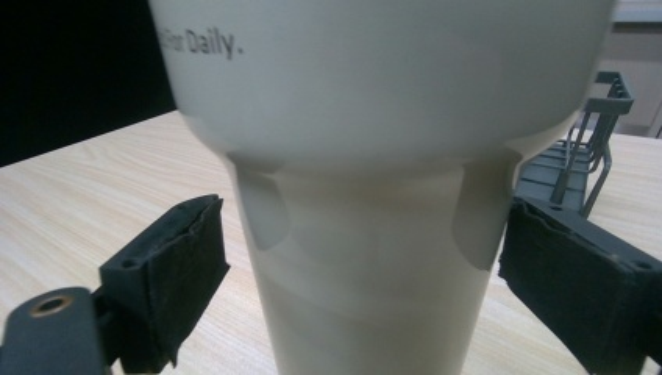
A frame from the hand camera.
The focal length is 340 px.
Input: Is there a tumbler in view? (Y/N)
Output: Y
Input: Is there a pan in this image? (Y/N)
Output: N
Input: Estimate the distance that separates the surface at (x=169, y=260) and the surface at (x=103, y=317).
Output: ~0.6 in
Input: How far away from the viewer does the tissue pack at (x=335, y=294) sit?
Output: no tissue pack in this image
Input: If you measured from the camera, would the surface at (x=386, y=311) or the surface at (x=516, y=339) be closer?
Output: the surface at (x=386, y=311)
